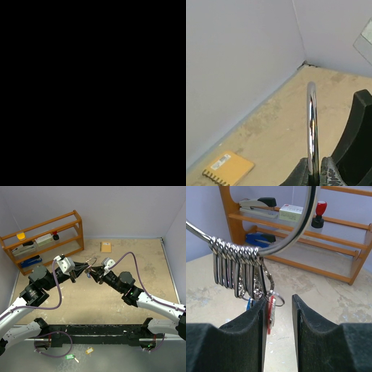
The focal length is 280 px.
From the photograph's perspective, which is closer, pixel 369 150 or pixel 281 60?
pixel 369 150

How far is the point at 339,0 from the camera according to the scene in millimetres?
818

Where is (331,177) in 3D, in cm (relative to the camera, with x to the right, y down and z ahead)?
(2.1, 3.4, 10.8)

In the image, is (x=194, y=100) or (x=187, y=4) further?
(x=194, y=100)

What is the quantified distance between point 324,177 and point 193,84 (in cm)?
67.6

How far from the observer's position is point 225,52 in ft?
2.606

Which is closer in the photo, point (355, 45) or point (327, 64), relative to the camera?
point (355, 45)

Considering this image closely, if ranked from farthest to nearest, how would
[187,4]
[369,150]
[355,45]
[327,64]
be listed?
[327,64], [187,4], [369,150], [355,45]

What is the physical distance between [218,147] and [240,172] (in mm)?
140

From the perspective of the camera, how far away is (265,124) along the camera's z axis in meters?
0.799

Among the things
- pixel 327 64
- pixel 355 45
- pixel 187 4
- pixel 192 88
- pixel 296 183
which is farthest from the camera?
pixel 327 64

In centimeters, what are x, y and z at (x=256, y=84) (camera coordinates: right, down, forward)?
(-6.5, -2.5, 89.6)

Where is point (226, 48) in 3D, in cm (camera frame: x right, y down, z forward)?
(-13.3, -11.7, 79.6)

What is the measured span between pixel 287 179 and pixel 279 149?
607 mm

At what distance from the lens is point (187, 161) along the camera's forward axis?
2.518ft

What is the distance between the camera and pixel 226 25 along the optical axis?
0.783 meters

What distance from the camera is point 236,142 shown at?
77.7 cm

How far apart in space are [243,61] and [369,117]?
0.671 m

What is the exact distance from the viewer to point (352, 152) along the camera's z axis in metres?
0.217

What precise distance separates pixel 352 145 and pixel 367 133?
0.048 ft

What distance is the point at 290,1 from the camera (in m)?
0.935

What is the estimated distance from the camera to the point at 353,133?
212mm

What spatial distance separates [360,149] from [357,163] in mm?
15
